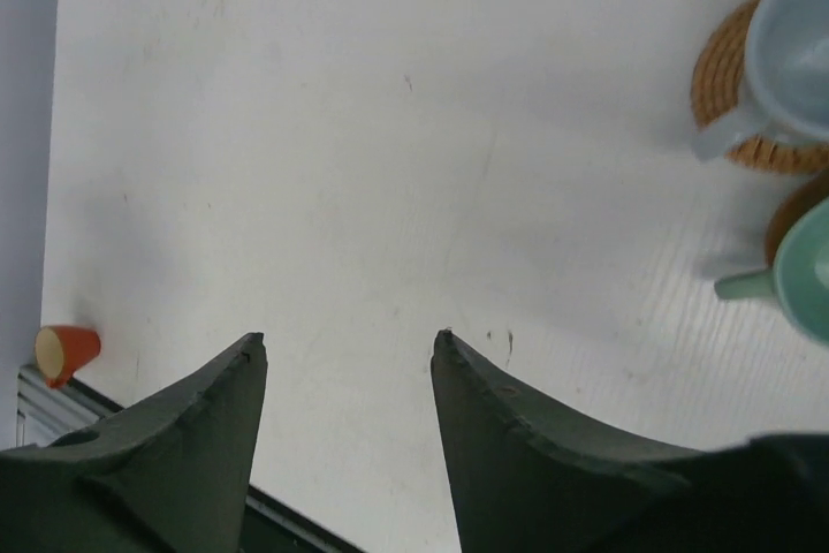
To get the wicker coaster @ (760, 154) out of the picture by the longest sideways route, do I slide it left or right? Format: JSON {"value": "left"}
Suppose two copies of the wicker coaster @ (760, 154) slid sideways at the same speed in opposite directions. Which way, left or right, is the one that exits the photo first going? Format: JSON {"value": "right"}
